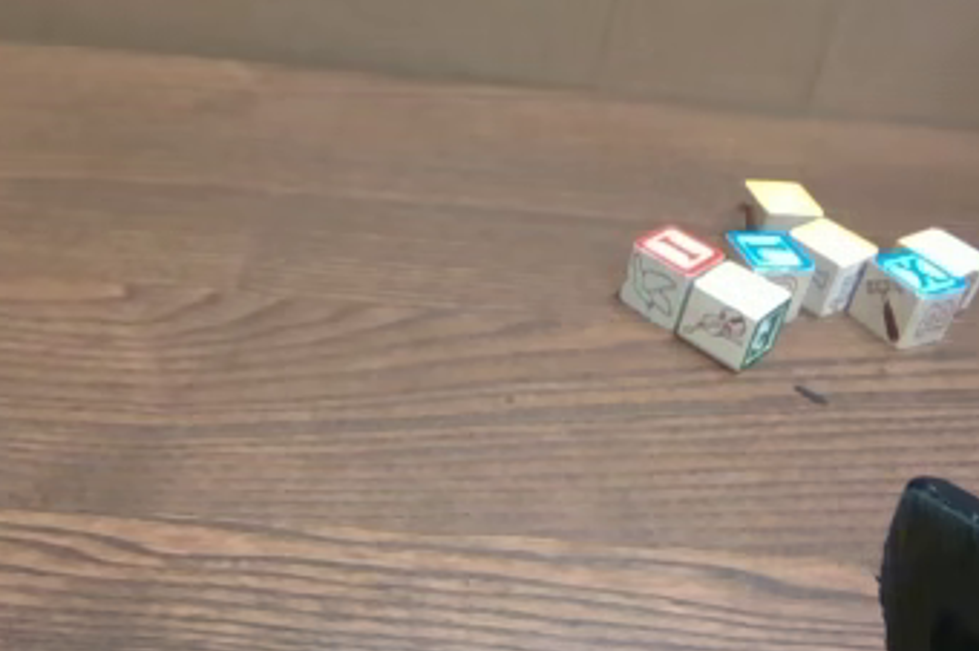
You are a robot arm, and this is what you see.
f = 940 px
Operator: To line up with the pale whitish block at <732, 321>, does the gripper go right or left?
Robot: right
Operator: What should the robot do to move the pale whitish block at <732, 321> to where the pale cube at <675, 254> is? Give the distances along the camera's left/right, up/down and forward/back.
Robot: 1.5 cm left; 2.5 cm up; 2.6 cm forward
